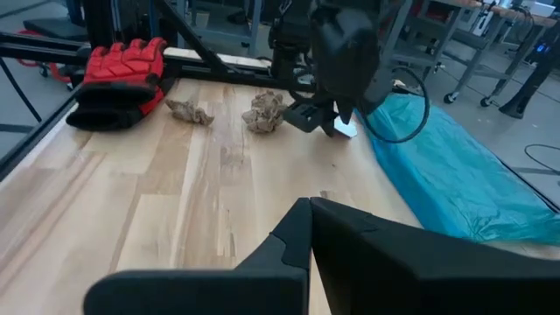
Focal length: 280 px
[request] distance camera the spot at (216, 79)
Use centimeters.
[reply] 60.7 centimeters.
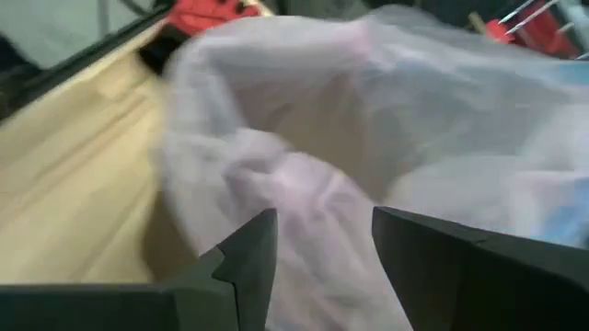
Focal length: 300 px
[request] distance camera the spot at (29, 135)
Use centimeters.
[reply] 29.1 centimeters.
